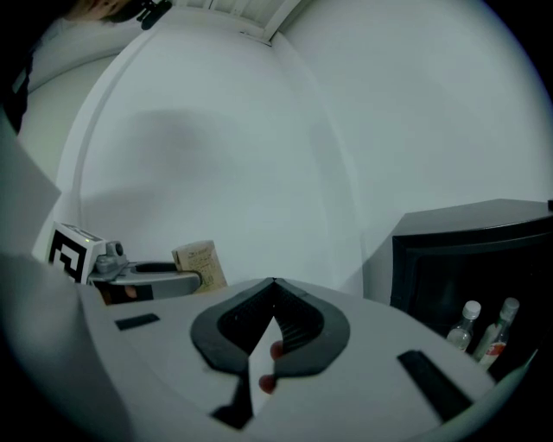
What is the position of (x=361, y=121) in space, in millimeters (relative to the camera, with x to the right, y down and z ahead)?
(360, -403, 419)

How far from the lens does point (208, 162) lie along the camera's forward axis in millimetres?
369

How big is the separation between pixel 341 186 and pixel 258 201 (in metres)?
0.357

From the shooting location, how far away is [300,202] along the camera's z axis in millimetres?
539

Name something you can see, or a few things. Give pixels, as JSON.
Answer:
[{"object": "bottles", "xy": [465, 325]}]

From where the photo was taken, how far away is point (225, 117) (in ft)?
1.334

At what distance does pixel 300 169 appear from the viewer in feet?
1.842

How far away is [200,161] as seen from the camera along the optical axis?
0.354 meters

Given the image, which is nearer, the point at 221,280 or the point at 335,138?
the point at 221,280

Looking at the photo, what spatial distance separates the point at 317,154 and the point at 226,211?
0.501m

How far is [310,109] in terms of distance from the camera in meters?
0.570

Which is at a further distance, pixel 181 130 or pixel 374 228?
pixel 374 228

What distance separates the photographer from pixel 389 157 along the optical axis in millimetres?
374

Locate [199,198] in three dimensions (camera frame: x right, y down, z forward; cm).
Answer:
(-22.4, -5.4, 34.6)

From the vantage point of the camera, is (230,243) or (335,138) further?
(335,138)

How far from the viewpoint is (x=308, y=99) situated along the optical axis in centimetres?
56.5

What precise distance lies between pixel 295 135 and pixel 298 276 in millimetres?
652

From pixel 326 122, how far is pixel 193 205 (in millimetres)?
663
